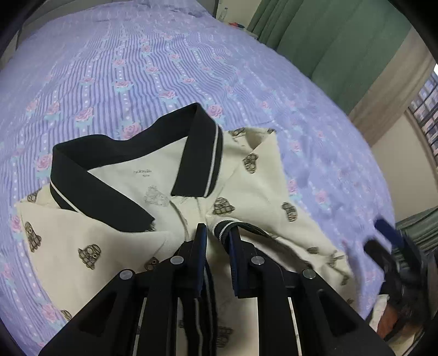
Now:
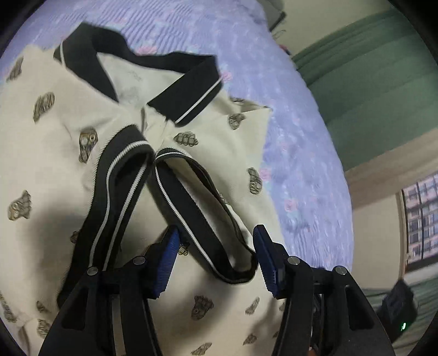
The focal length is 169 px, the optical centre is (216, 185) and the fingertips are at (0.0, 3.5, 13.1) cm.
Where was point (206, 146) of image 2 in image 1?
[243, 207]
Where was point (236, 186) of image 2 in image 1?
[279, 222]
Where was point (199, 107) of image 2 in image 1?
[216, 168]
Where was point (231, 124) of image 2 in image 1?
[248, 169]
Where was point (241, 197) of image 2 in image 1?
[285, 228]
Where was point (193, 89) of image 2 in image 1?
[202, 152]
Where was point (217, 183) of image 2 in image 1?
[265, 228]
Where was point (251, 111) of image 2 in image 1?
[260, 145]
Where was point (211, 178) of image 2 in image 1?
[260, 228]
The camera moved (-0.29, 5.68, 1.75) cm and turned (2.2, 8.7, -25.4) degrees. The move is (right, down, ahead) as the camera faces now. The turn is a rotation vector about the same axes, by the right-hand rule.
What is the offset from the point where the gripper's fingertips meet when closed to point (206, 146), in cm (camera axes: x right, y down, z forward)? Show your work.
In image 1: (243, 207)
Lens distortion: small
Without the rotation = (243, 207) rotated by (-2.2, -8.7, 25.4) degrees = (205, 217)
Parallax in y = 217 − 146 = 71 px
Pixels from centre = 217 − 185 = 32 px
Depth = (focal length × move down − pixels from centre × move ahead) / parallax = (169 × 5.68 − 32 × 1.75) / 71 = (959.92 − 56) / 71 = 903.92 / 71 = 12.7 cm
Right of the camera = (x − centre x) × depth / focal length = (206 − 216) × 12.7 / 169 = -0.8 cm
Down from the camera = (y − centre y) × depth / focal length = (146 − 185) × 12.7 / 169 = -2.9 cm
From the fingertips = (right, down, depth) − fingertips = (-0.8, -2.9, 12.7) − (0.0, 3.5, 13.1) = (-0.8, -6.4, -0.4) cm
Between the fingers? no
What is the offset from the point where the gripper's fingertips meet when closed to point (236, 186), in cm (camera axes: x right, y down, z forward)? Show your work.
In image 1: (279, 222)
Lens distortion: too large to triangulate
Estimated depth ≈ 13.3 cm
Right of the camera = (x − centre x) × depth / focal length = (236 − 216) × 13.3 / 169 = 1.6 cm
Down from the camera = (y − centre y) × depth / focal length = (186 − 185) × 13.3 / 169 = 0.1 cm
From the fingertips = (right, down, depth) − fingertips = (1.6, 0.1, 13.3) − (0.0, 3.5, 13.1) = (1.6, -3.4, 0.2) cm
Between the fingers? no
